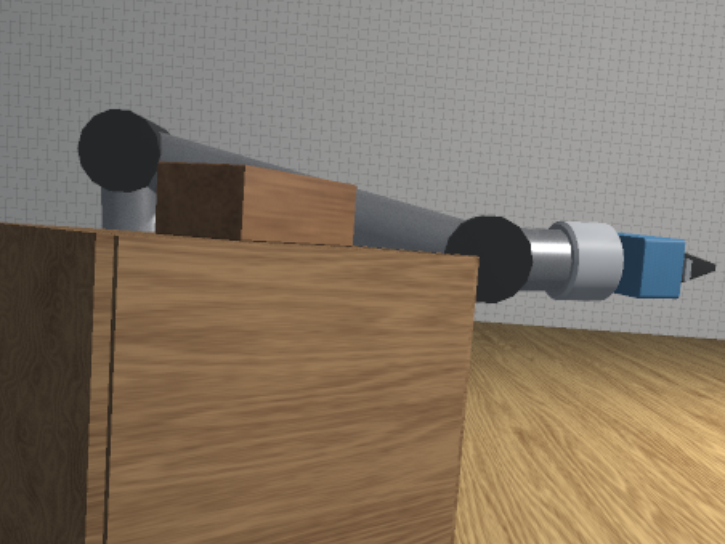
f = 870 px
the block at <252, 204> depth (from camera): 44.5cm
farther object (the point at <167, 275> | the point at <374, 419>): the point at <374, 419>
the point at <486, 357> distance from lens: 271.4cm
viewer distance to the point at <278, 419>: 41.2cm
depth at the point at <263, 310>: 40.1cm
